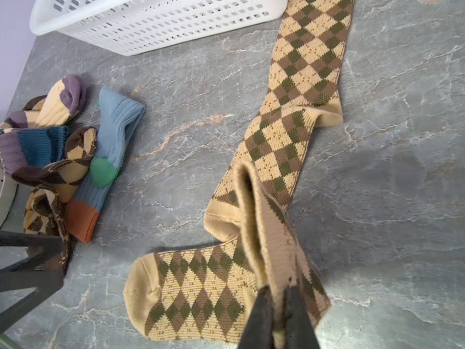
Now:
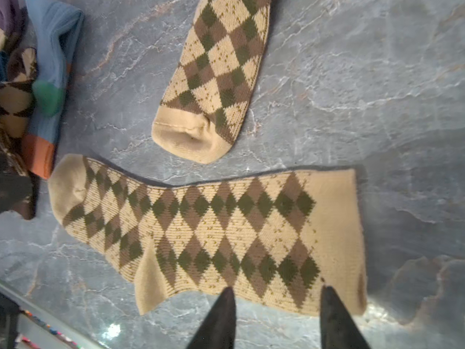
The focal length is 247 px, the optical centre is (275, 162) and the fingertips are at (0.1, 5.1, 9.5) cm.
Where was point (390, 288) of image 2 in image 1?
out of view
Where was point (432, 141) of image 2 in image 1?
[427, 257]
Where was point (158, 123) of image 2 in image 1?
[209, 214]
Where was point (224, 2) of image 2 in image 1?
[272, 131]
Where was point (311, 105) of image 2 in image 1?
[335, 215]
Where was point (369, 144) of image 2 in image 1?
[380, 253]
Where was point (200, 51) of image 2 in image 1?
[248, 160]
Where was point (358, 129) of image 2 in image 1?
[371, 240]
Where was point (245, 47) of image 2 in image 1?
[286, 163]
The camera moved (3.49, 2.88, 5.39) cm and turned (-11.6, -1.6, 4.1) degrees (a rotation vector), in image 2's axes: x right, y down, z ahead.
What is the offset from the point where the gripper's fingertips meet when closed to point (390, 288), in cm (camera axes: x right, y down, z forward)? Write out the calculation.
Same point in image 1: out of view, so can't triangulate
Depth by eye ≈ 13.2 cm
Right of the camera ≈ 6.1 cm
Down from the camera ≈ 6.3 cm
From the fingertips = (right, down, depth) − fingertips = (6.1, 6.3, 13.2) − (0.1, 5.1, 9.5) = (6.0, 1.2, 3.7) cm
Between the fingers? no
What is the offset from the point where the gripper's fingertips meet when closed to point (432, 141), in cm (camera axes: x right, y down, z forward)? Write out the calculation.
Same point in image 1: (427, 257)
Lens distortion: small, but non-square pixels can throw off triangulation
Depth by eye ≈ 12.7 cm
Right of the camera = (x − centre x) × depth ÷ focal length = (432 − 275) × 12.7 ÷ 247 = 8.1 cm
Down from the camera = (y − centre y) × depth ÷ focal length = (141 − 162) × 12.7 ÷ 247 = -1.1 cm
From the fingertips = (right, down, depth) − fingertips = (8.1, -1.1, 12.7) − (0.1, 5.1, 9.5) = (8.0, -6.2, 3.2) cm
Between the fingers? no
